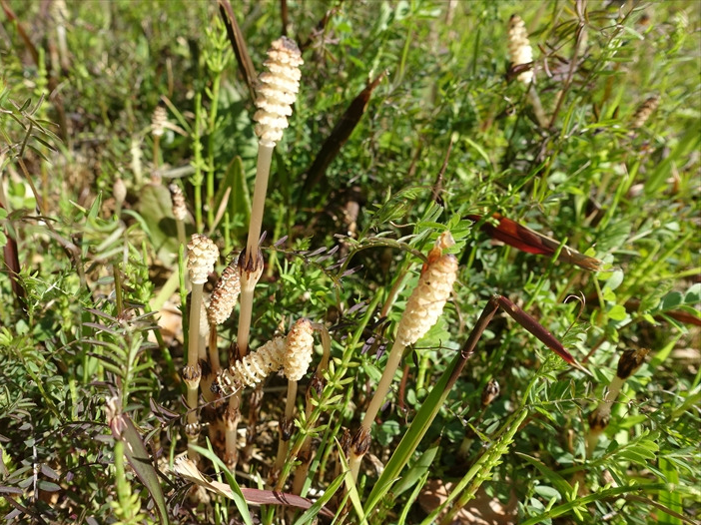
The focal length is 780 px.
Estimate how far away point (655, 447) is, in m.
0.247
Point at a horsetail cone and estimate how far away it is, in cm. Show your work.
Position in the image: (429, 293)
Edge pixels: (406, 344), (452, 238)
Size in pixels = √((452 - 406)² + (344 - 238)²) = 116 px
Actual size ≈ 3.1 cm
Depth = focal length · actual size / size in pixels = 780 · 3.1 / 116 = 20.8 cm
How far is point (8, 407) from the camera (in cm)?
24.0
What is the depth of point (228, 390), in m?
0.253
